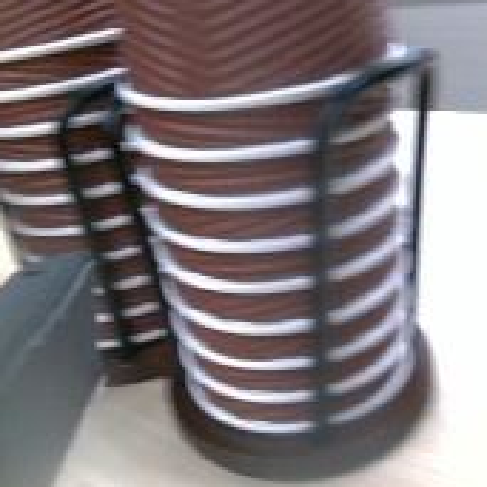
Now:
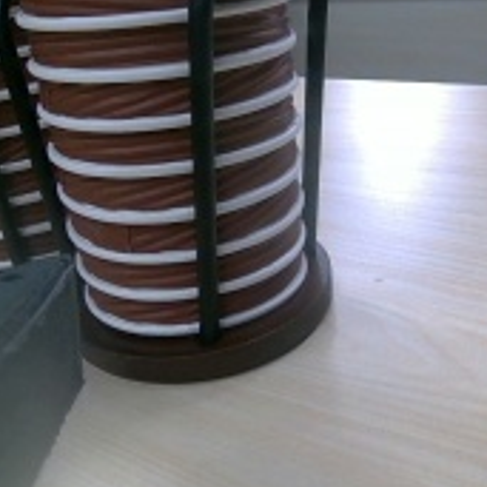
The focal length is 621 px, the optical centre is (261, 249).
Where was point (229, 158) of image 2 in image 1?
[339, 271]
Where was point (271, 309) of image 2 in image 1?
[379, 405]
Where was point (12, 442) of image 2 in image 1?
on the gripper
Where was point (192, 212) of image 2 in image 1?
[304, 324]
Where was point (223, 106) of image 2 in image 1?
[335, 224]
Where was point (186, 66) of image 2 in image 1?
[303, 193]
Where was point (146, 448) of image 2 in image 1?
out of view
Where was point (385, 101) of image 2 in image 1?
[465, 138]
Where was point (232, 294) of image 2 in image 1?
[340, 395]
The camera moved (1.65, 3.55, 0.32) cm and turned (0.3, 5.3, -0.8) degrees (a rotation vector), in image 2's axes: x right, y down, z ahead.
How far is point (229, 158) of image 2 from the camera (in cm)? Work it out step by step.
In image 1: (339, 271)
Lens distortion: small
Corrected for the turn = (339, 271) rotated by (-0.3, -5.3, 0.8) degrees = (281, 275)
Disparity in y = 275 - 158 = 117 px
Pixels from centre = 275 - 249 = 26 px
Depth = (focal length · move down - pixels from centre · move ahead) / disparity = (621 · 3.55 - 26 · 0.32) / 117 = (2204.55 - 8.32) / 117 = 2196.23 / 117 = 18.8 cm
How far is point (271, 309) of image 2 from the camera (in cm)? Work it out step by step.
In image 1: (379, 405)
Lens distortion: small
Corrected for the turn = (379, 405) rotated by (-0.3, -5.3, 0.8) degrees = (318, 408)
Disparity in y = 408 - 309 = 99 px
Pixels from centre = 408 - 249 = 159 px
Depth = (focal length · move down - pixels from centre · move ahead) / disparity = (621 · 3.55 - 159 · 0.32) / 99 = (2204.55 - 50.88) / 99 = 2153.67 / 99 = 21.8 cm
